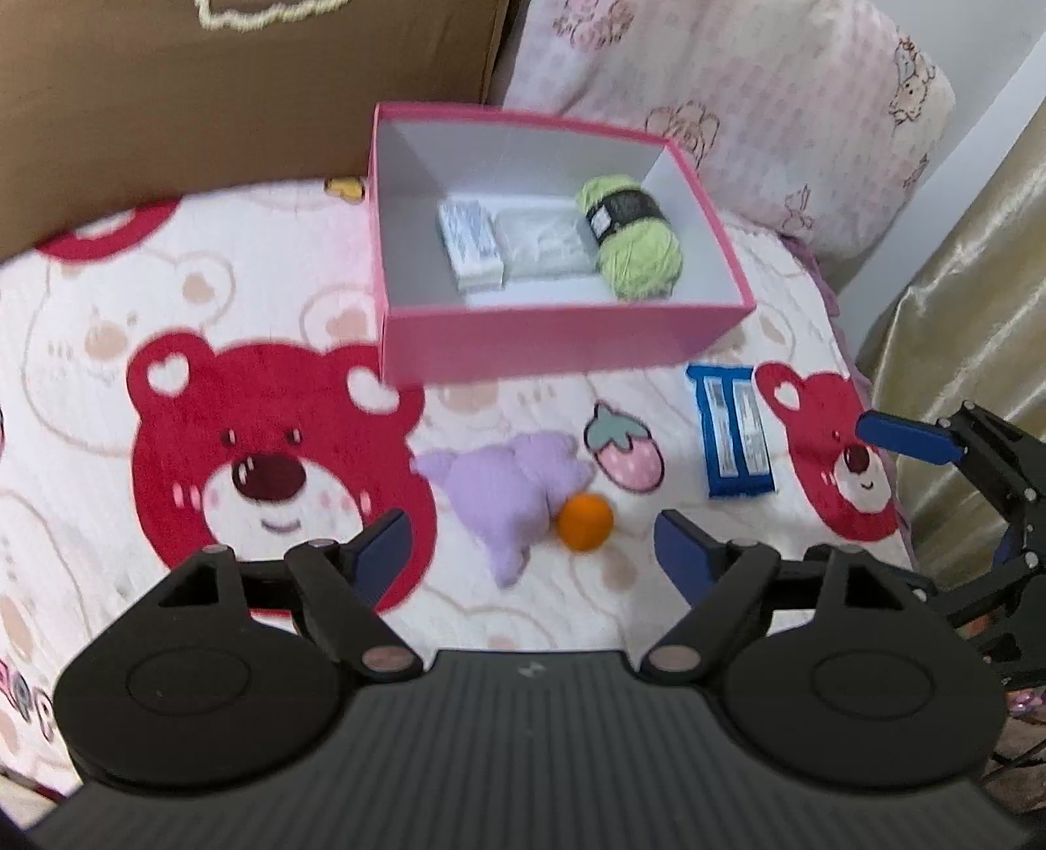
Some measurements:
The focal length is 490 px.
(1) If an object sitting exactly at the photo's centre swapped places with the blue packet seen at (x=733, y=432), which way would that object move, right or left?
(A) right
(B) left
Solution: A
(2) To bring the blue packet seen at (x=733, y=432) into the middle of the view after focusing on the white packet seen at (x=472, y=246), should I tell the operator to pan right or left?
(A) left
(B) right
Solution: B
